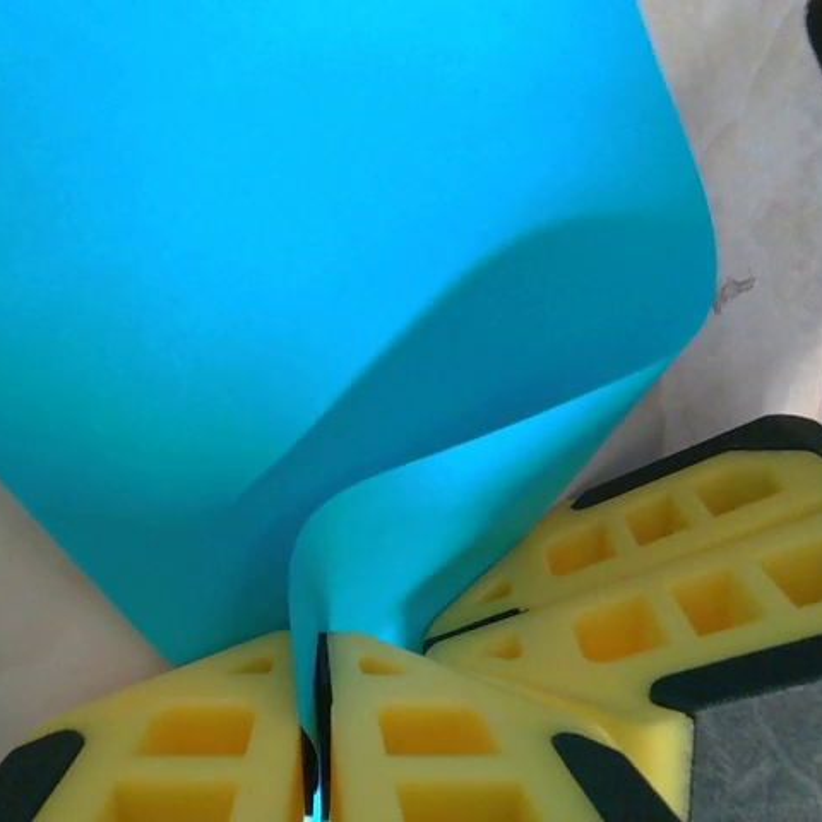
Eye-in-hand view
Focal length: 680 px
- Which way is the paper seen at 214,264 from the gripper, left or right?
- left
